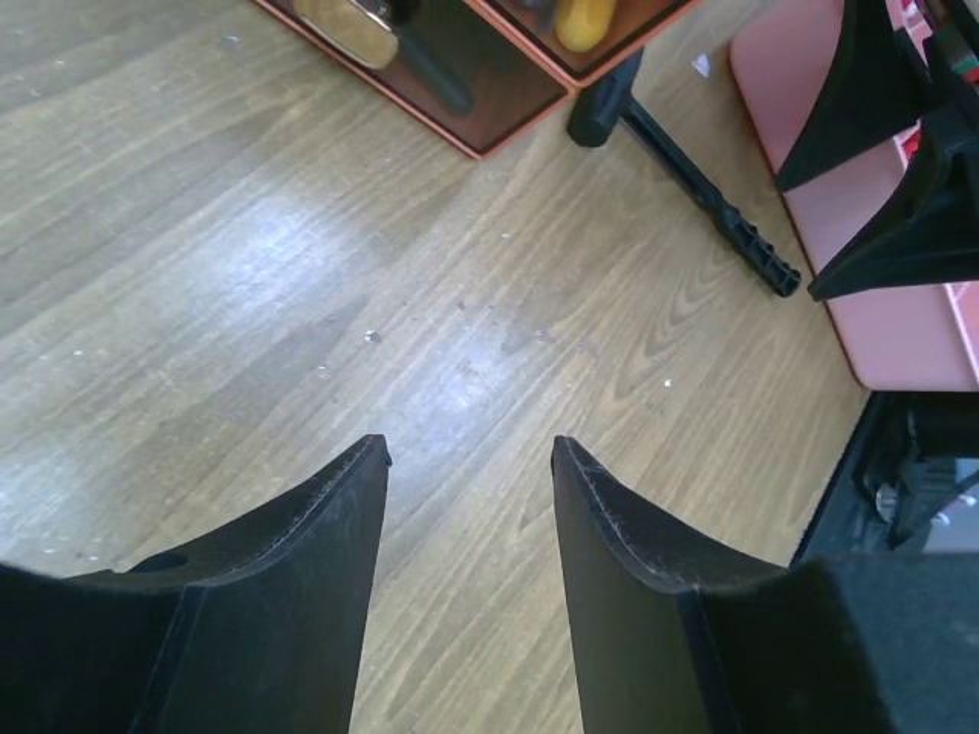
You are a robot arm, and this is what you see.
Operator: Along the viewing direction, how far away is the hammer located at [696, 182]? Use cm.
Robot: ~36.7 cm
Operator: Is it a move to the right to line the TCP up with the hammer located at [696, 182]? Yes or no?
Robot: Yes
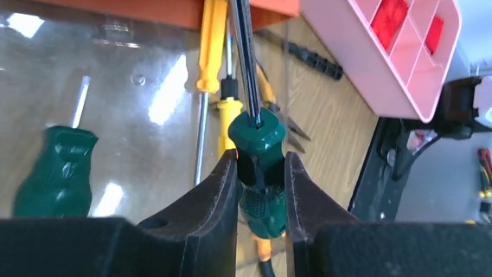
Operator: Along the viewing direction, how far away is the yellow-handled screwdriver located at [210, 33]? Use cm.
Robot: ~23.9 cm
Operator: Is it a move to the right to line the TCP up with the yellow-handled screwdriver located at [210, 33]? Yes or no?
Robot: No
